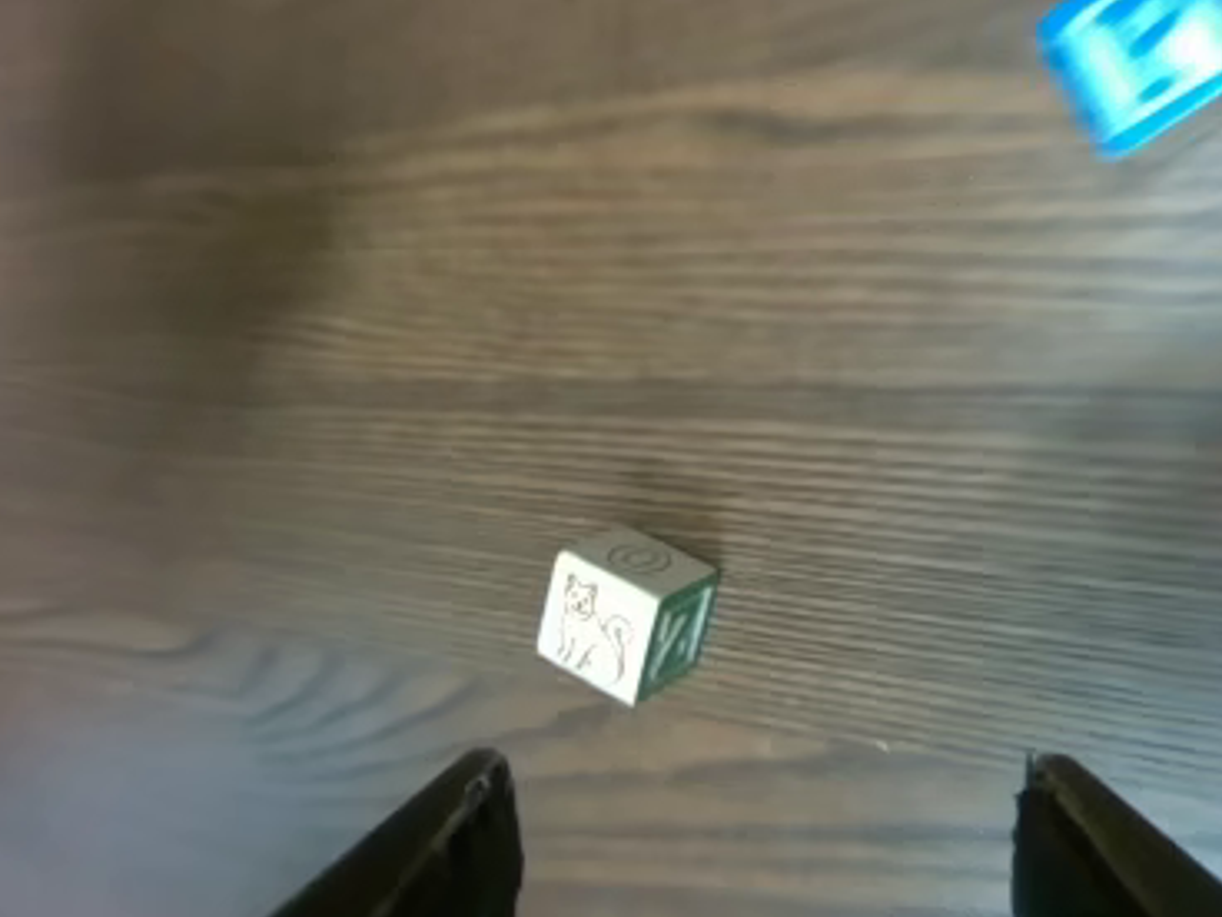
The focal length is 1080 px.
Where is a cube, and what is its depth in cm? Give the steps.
Pixel: (625, 616)
Edges: (551, 581), (700, 647)
Apparent span = √((700 - 551)² + (647 - 581)²) = 163 px
True span ≈ 4.2 cm
Distance = focal length · true span / apparent span = 1080 · 4.2 / 163 = 27.8 cm
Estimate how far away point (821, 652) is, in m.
0.266
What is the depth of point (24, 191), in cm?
39.8
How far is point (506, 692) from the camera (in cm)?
31.7
